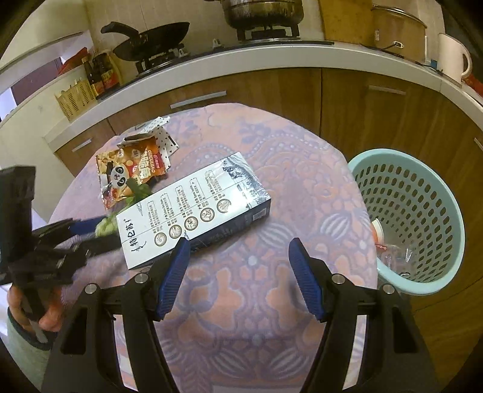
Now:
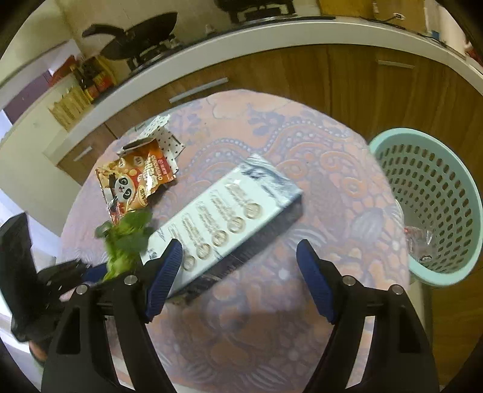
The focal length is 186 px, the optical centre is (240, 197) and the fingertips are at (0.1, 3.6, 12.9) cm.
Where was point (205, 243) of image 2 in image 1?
[177, 224]
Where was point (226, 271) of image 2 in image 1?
[192, 252]
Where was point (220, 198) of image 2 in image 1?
[198, 187]
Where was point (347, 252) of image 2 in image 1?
[314, 246]
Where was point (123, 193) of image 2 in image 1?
[118, 180]
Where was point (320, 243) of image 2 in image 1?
[288, 236]
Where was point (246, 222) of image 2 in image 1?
[216, 214]
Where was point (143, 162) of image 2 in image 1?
[140, 155]
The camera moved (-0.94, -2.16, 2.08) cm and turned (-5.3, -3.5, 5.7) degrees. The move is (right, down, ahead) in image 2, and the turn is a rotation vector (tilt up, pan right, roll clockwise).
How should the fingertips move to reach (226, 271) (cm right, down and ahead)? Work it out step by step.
Same point in image 1: (192, 252)
Lens distortion: small
With the camera's turn undone = (192, 252) rotated by (5.3, 3.5, -5.7) degrees = (210, 237)
Parallax in y = 237 − 271 = -34 px
Pixels from centre = 237 − 197 = 40 px
Depth = (focal length × move down − pixels from centre × move ahead) / parallax = (186 × (-2.16) − 40 × 2.08) / (-34) = (-401.76 − 83.2) / (-34) = -484.96 / (-34) = 14.3 cm
Right of the camera ≈ -1.1 cm
Down from the camera ≈ 6.1 cm
From the fingertips = (right, down, depth) − fingertips = (-1.1, 6.1, 14.3) − (0.1, 3.6, 12.9) = (-1.2, 2.5, 1.4) cm
Between the fingers? no
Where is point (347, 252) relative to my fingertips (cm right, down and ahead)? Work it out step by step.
Same point in image 1: (314, 246)
Lens distortion: too large to triangulate
Estimated depth ≈ 12.3 cm
Right of the camera ≈ 8.3 cm
Down from the camera ≈ 4.3 cm
From the fingertips = (right, down, depth) − fingertips = (8.3, 4.3, 12.3) − (0.1, 3.6, 12.9) = (8.2, 0.7, -0.6) cm
Between the fingers? no
